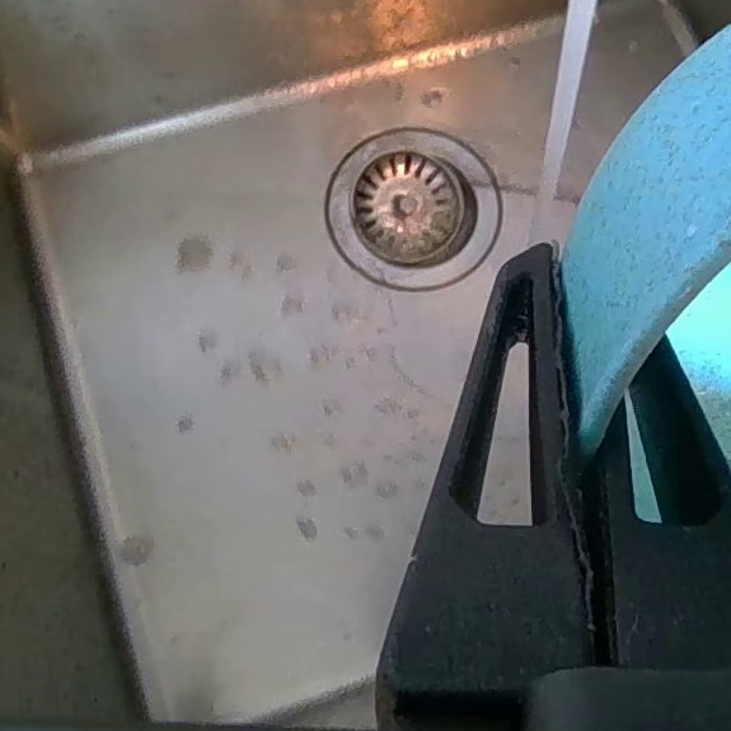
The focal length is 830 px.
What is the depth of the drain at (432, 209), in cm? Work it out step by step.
Actual size ≈ 11.4 cm
Endpoints: (327, 209), (498, 209)
Size in the image = 498 - 327 = 171 px
Depth = focal length * actual size / size in the image = 830 * 11.4 / 171 = 55.3 cm
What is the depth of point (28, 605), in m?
0.37
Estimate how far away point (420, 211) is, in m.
0.55
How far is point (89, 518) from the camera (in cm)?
46.5
